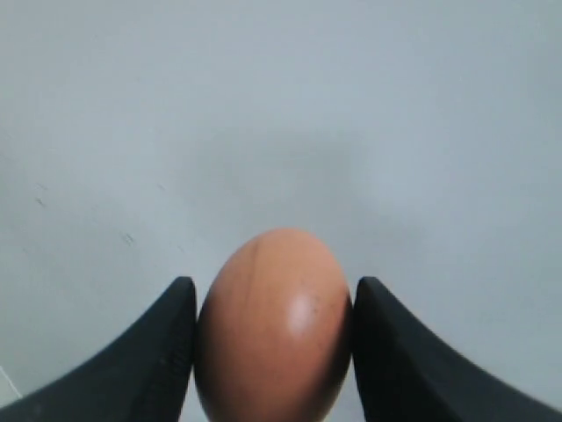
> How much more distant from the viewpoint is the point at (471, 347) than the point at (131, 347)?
29 cm
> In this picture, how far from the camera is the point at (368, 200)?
35 cm
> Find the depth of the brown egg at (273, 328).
9 cm
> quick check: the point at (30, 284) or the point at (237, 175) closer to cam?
the point at (237, 175)
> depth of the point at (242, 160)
38 cm
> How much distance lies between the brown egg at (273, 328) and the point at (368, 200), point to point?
27 cm
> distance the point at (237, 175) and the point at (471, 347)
25 cm
